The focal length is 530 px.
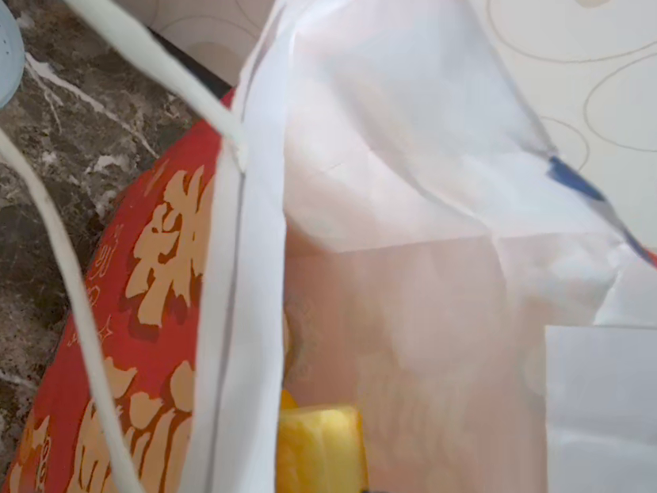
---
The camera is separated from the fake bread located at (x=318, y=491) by 17.4 centimetres.
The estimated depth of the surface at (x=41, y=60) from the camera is 30.1 centimetres.
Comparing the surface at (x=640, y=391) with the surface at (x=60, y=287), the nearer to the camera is the surface at (x=640, y=391).
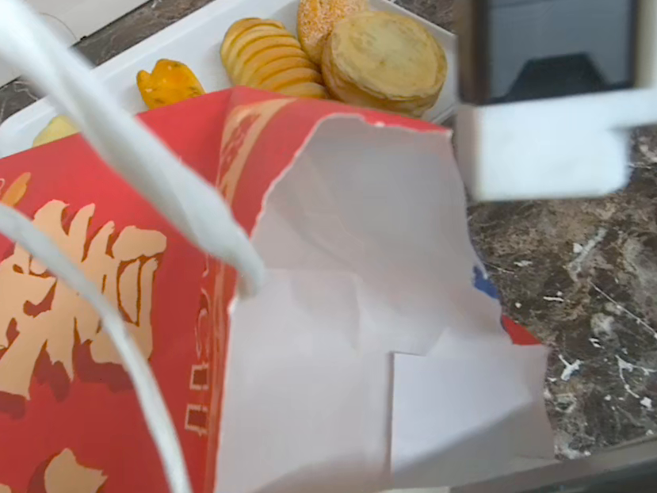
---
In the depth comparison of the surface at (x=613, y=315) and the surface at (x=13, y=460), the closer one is the surface at (x=13, y=460).
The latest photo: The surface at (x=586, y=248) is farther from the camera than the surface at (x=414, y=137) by 24.9 centimetres.
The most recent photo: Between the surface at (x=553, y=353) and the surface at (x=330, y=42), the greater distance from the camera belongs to the surface at (x=330, y=42).
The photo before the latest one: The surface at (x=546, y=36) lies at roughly 35.9 centimetres from the camera.
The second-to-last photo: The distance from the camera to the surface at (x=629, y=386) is 20.1 centimetres.
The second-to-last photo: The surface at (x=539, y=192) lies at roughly 18.9 centimetres from the camera.
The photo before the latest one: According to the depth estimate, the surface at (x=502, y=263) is 23.1 centimetres from the camera.
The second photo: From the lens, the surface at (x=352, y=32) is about 42.2 centimetres away.
